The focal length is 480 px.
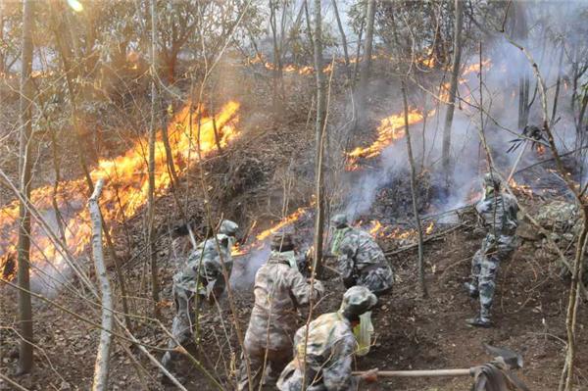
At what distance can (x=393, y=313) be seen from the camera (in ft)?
24.2

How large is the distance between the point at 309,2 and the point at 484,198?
1529 cm

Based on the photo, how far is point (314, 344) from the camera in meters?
3.87

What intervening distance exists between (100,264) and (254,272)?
21.1 feet

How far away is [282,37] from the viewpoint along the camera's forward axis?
671 inches

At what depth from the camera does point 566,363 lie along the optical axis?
221 centimetres

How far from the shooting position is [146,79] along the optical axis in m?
15.1

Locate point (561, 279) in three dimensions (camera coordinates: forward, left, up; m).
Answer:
(7.51, -4.17, -1.32)

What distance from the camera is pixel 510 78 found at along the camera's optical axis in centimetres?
1491

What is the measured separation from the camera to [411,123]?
13766 mm

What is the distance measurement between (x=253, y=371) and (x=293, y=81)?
14.4 metres

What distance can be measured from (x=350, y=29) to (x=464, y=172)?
34.0ft

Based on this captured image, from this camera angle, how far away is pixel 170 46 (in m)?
16.6

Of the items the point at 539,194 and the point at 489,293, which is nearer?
the point at 489,293

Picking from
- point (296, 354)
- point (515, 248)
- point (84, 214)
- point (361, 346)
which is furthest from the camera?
point (84, 214)

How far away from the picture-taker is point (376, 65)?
18.5 meters

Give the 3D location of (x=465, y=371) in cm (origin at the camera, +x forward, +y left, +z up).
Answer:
(281, -101, -103)

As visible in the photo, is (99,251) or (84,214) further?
(84,214)

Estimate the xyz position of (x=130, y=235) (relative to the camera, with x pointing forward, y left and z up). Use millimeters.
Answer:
(10984, 3725, -917)

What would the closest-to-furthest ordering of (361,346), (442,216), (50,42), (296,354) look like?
(296,354), (361,346), (442,216), (50,42)

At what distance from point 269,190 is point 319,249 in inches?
149

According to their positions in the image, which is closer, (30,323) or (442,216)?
(30,323)

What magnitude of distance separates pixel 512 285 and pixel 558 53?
8993 millimetres
